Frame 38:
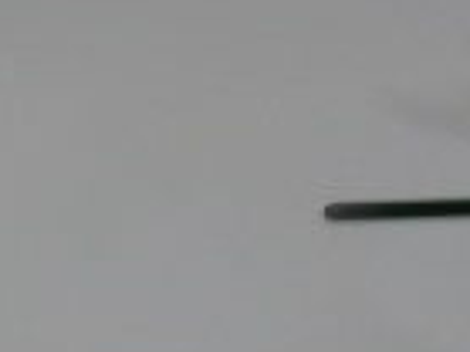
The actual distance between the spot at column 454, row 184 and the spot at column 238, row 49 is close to 14 cm.
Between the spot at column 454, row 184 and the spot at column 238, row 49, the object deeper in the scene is the spot at column 238, row 49.
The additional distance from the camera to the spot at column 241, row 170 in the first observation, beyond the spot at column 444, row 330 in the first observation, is 7 cm.
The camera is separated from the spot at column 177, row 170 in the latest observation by 29 cm.
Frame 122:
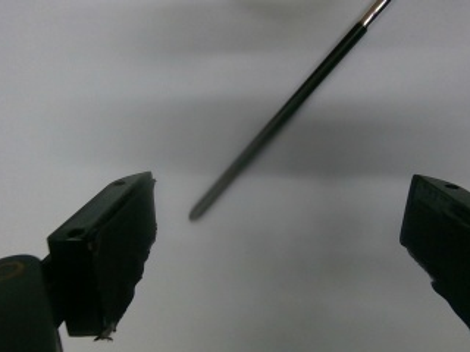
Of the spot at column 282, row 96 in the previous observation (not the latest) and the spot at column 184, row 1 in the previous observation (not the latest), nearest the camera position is the spot at column 282, row 96 in the previous observation (not the latest).
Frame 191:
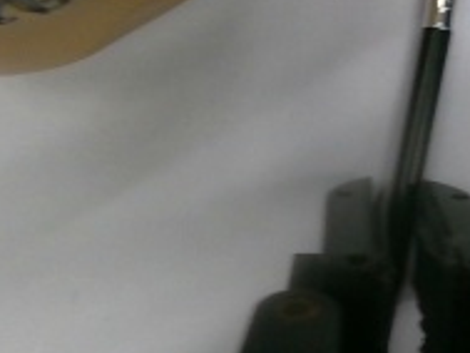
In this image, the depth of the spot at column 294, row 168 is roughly 11 cm.
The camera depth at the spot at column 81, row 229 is 12 cm.
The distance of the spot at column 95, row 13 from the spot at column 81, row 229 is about 5 cm.
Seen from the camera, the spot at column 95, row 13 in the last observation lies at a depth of 10 cm.
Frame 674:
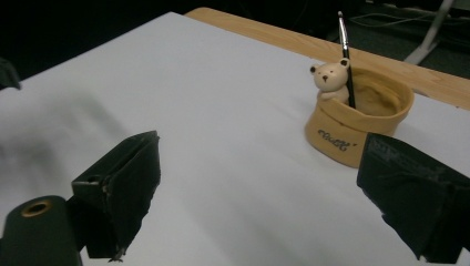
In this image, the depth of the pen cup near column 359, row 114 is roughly 20 cm.
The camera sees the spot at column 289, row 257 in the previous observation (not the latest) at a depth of 11 cm.
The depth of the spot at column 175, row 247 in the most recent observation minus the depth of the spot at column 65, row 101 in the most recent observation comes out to -18 cm.
